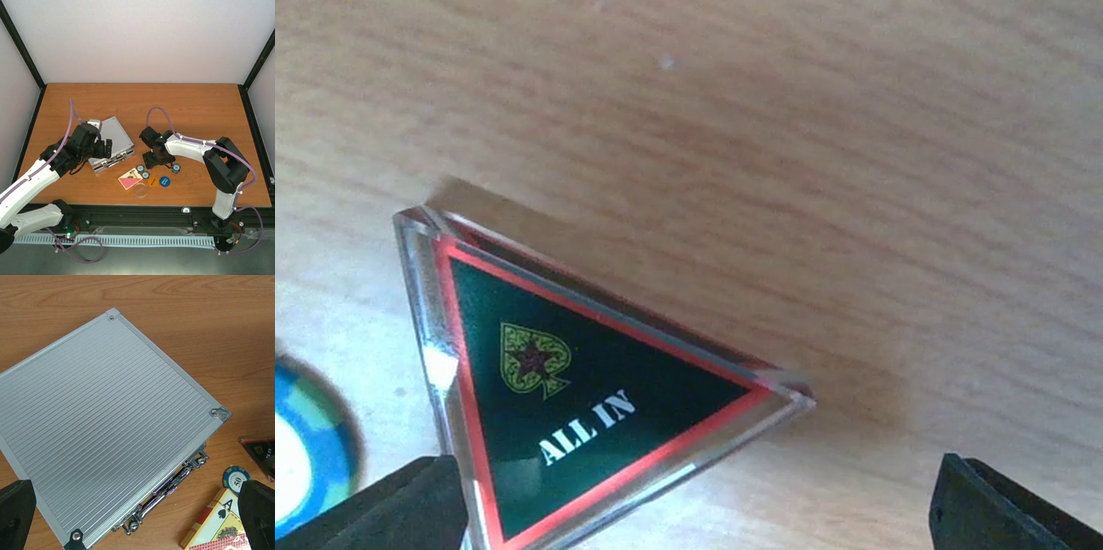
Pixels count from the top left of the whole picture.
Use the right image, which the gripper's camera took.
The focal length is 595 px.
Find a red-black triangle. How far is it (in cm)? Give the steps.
Position in the image: (584, 387)
Edge pixels: (488, 230), (645, 501)
Size in pixels = sqrt((645 - 488)^2 + (501 - 230)^2) = 313 px
Real size: about 5.4 cm
Depth = focal length * real size / size in pixels = 595 * 5.4 / 313 = 10.3 cm
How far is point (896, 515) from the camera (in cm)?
11.1
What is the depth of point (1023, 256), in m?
0.098
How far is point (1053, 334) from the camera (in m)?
0.102
